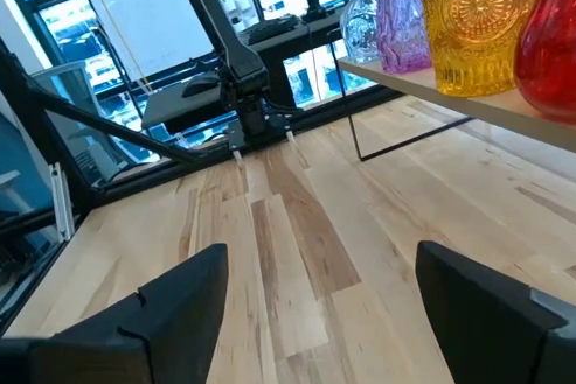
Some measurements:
Looking at the image, how far left or right of the fingertips is the tall pink-purple vase at (401, 25) (inches)?
right 3.3 in
Robot, how far up or down in your own frame do you need to shift to line up with the tall pink-purple vase at (401, 25) (inches)?
up 3.0 in
how far forward along the gripper's axis is the amber vase at (476, 11) relative to the finger tips
Answer in inches.
5.0 in
If I want the jaws centered on the amber vase at (476, 11) vertically in the wrist view, how far up or down do I go (inches)?
up 3.0 in
Checking alignment with the amber vase at (476, 11): does the arm go left or right?
right
Estimate how far from the lens the tall pink-purple vase at (401, 25) is. Answer in inches.
12.5 in
